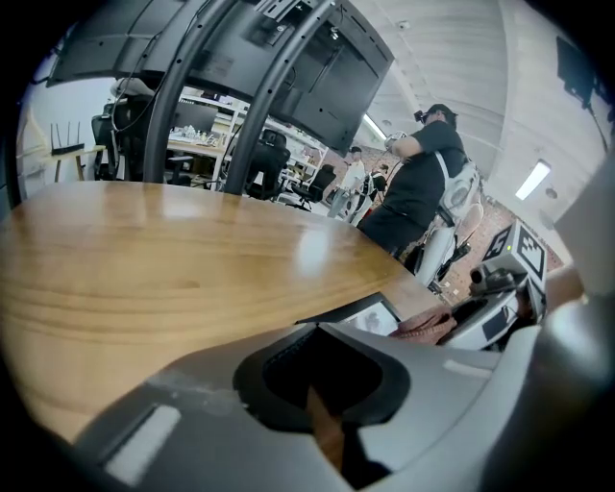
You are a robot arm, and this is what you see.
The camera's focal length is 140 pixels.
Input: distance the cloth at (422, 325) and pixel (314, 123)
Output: 59.0 cm.
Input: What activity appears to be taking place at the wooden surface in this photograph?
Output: Handling items with grippers
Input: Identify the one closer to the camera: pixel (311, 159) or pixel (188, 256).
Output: Pixel (188, 256).
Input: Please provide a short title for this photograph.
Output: Wrist-Camera View of a Busy Workshop
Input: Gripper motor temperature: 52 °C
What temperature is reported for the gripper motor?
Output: The gripper motor temperature is reported as 52 °C.
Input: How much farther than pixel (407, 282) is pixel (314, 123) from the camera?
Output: 6.2 cm.
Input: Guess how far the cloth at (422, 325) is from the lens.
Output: 10.7 cm.
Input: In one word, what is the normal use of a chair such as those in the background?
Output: Sitting
